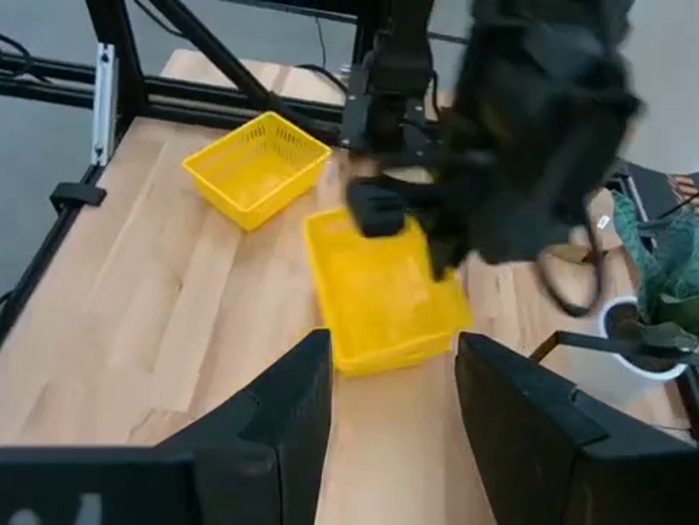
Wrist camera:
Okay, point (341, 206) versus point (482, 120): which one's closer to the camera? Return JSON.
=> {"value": "point (482, 120)"}
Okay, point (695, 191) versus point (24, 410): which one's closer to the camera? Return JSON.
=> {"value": "point (24, 410)"}
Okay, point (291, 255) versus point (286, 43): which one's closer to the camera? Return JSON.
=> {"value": "point (291, 255)"}
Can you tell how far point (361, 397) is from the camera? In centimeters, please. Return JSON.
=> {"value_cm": 48.3}
